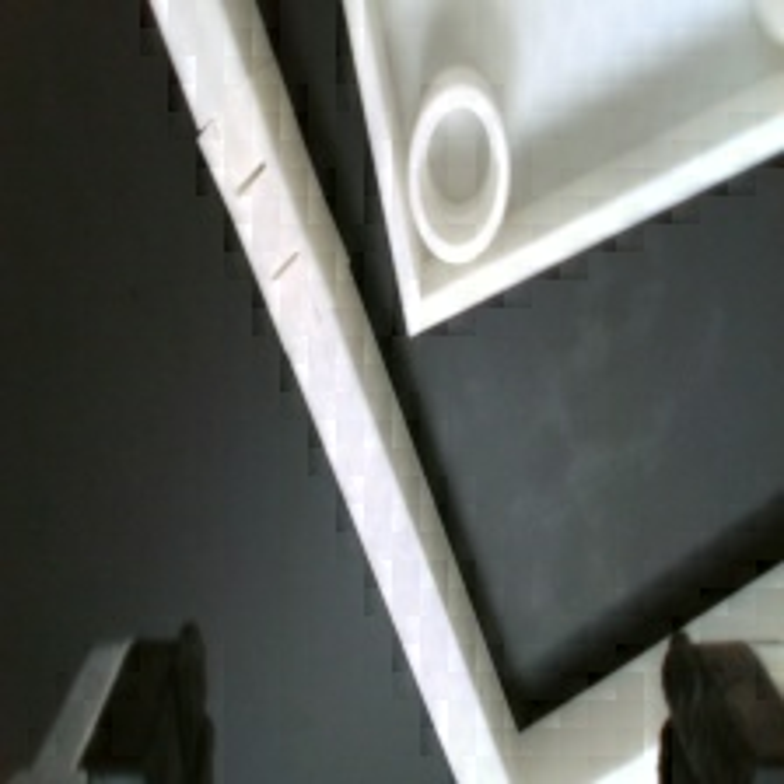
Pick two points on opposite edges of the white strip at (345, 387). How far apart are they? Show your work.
Real size ≈ 3.4 cm
Opposite edges: (307, 401), (386, 372)
Size in pixels = sqrt((386 - 307)^2 + (401 - 372)^2) = 84 px
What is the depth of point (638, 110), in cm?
19.0
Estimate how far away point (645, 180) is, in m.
0.173
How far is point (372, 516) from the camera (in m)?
0.211
